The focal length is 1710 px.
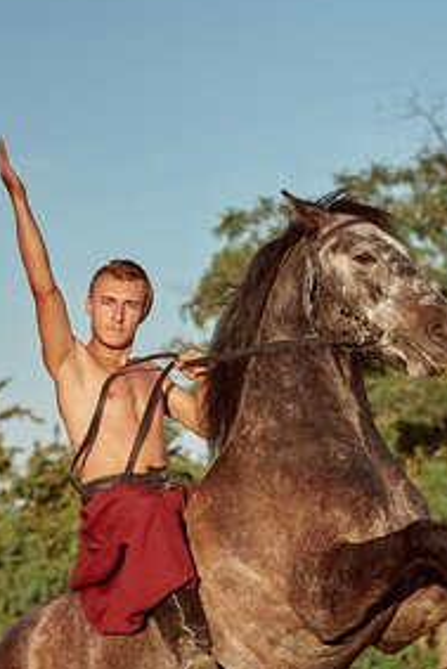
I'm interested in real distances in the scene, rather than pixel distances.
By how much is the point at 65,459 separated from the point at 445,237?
6757 mm

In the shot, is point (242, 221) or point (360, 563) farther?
point (242, 221)

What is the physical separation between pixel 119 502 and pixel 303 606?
892mm

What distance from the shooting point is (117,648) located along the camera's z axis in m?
6.51

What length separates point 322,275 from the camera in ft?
21.6

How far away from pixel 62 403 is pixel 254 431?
2.93 ft

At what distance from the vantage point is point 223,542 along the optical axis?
636cm

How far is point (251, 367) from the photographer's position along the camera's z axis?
6.58 m

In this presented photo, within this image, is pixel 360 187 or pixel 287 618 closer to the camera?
pixel 287 618

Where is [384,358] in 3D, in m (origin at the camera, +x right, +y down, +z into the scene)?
(0.61, 0.09, 6.48)

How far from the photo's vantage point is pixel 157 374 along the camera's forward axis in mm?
7065

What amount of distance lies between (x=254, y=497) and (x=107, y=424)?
0.84 meters

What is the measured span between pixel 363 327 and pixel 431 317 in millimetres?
275

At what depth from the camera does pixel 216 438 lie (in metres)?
6.69

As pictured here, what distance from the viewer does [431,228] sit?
23.6 metres

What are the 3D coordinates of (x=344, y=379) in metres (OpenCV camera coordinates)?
(0.46, 0.17, 6.48)

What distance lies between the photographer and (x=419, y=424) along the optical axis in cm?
2360

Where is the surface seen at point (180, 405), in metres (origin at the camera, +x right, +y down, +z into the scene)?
(-0.17, 0.29, 7.02)

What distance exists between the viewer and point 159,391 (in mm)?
6876

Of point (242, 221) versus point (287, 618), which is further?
point (242, 221)

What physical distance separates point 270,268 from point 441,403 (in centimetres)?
1641
